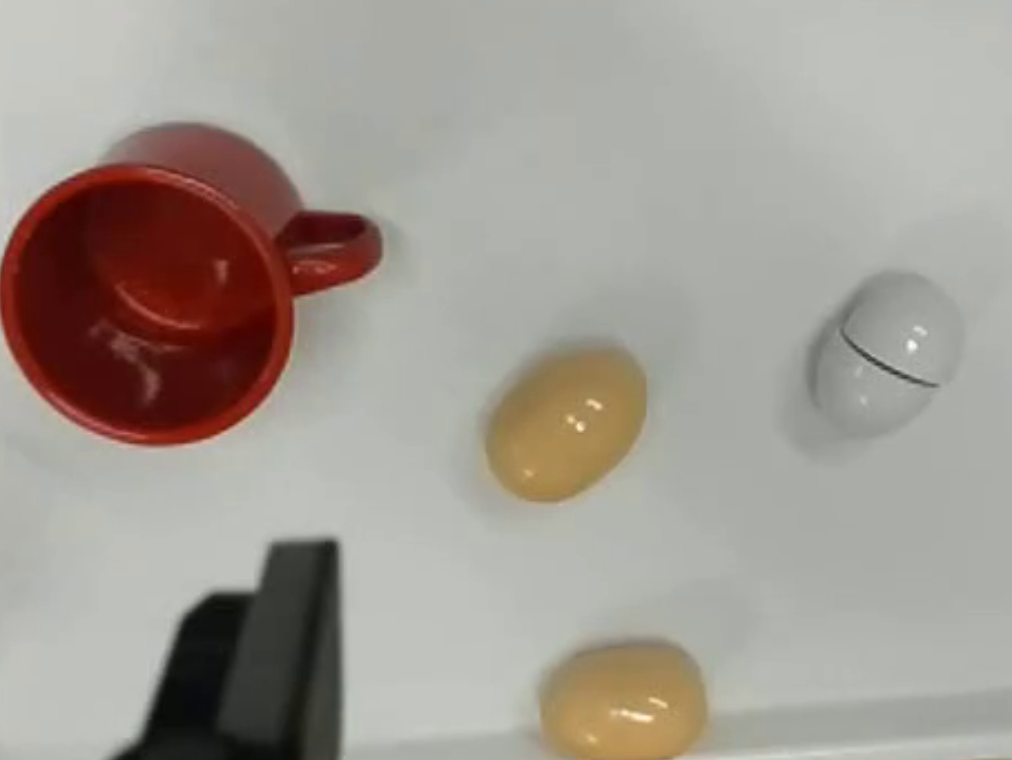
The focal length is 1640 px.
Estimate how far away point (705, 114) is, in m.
0.55
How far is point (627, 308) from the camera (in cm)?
58.3
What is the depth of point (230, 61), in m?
0.55
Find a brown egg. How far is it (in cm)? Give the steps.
Pixel: (562, 424)
Edges: (503, 485), (633, 356)
Apparent span = sqrt((633 - 503)^2 + (485 - 356)^2) = 183 px
Actual span ≈ 6.3 cm
Distance = focal length * actual span / apparent span = 1640 * 6.3 / 183 = 56.5 cm
